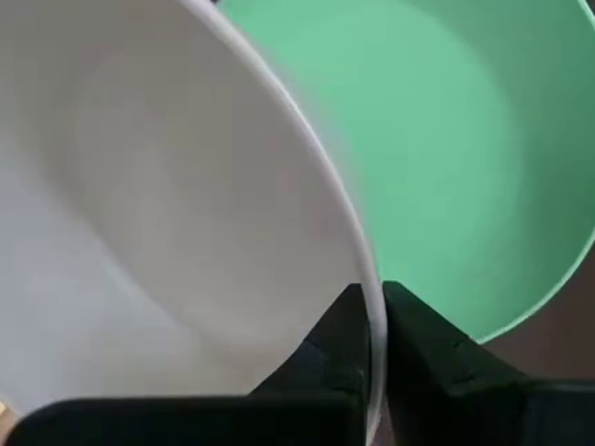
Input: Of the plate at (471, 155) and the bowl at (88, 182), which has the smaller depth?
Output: The bowl
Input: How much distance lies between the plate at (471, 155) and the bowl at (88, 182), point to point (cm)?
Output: Around 20.0 cm
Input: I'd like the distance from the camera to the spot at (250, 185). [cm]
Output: Around 14.5 cm
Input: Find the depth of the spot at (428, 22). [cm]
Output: Around 24.6 cm
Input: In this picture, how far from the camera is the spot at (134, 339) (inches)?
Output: Around 7.0 in
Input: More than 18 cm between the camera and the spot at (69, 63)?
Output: No
